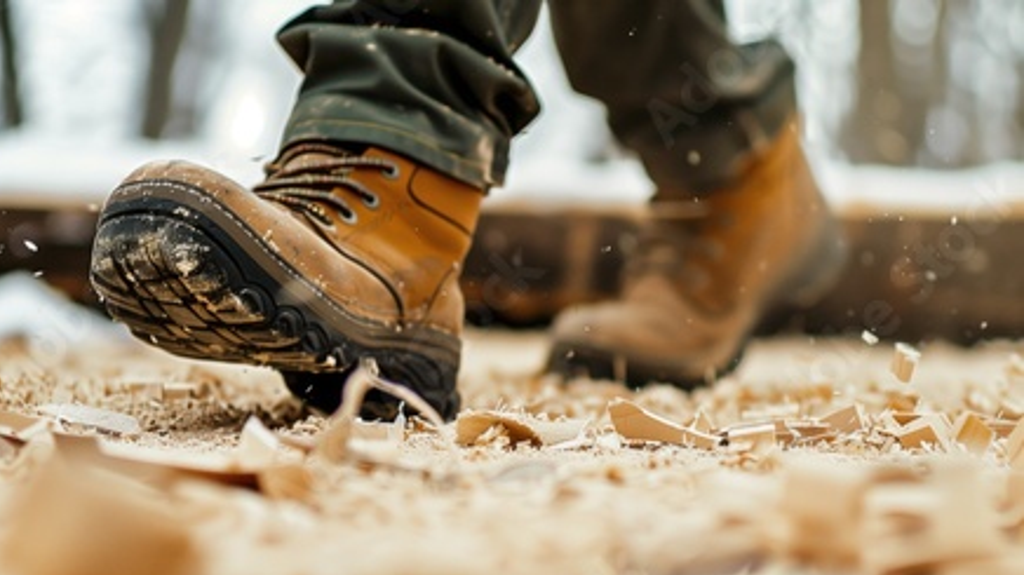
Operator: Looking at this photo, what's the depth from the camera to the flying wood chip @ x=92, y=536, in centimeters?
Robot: 92.1 cm
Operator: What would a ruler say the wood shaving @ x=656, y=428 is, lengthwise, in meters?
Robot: 0.077 m
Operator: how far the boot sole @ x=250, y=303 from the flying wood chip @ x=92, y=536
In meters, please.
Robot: 0.421 m
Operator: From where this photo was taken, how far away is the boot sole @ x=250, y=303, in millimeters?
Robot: 1322 mm
